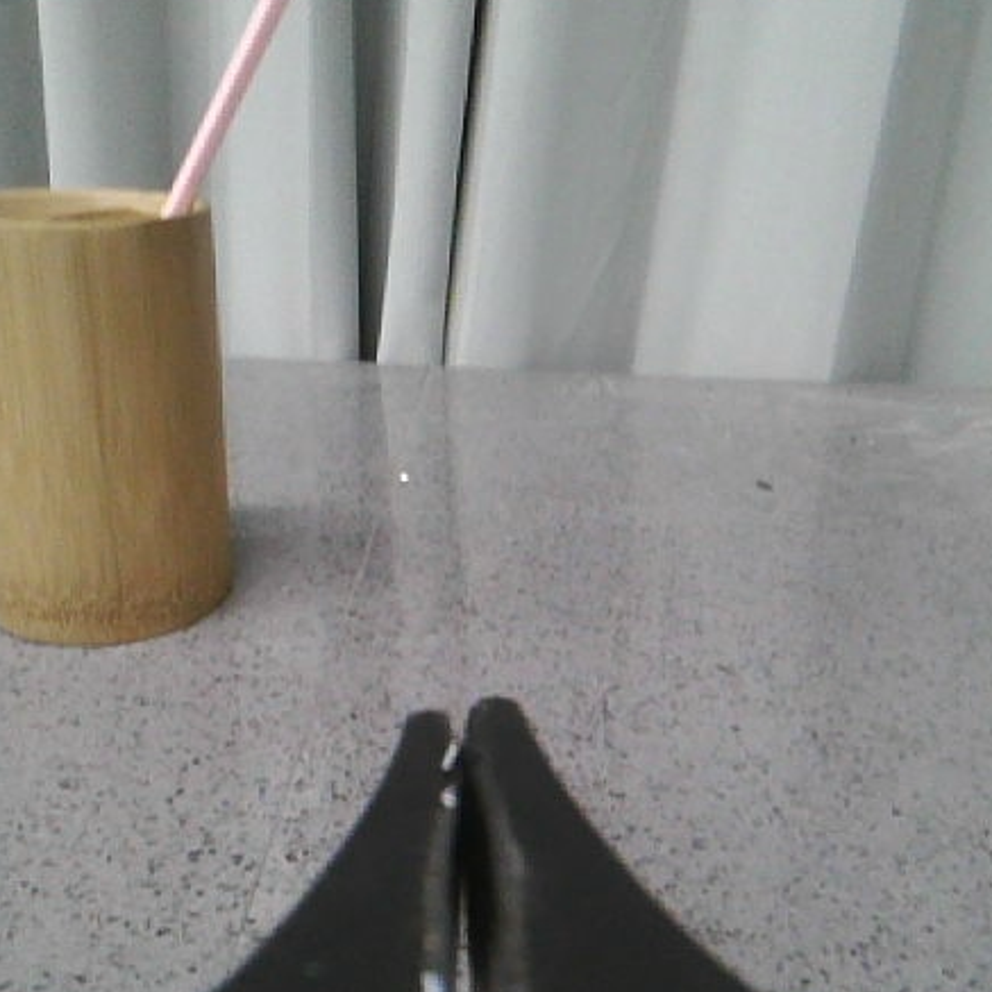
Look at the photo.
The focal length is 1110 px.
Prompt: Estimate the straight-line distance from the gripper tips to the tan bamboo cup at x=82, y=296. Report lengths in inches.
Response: 9.2 inches.

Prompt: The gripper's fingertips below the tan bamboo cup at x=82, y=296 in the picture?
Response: Yes.

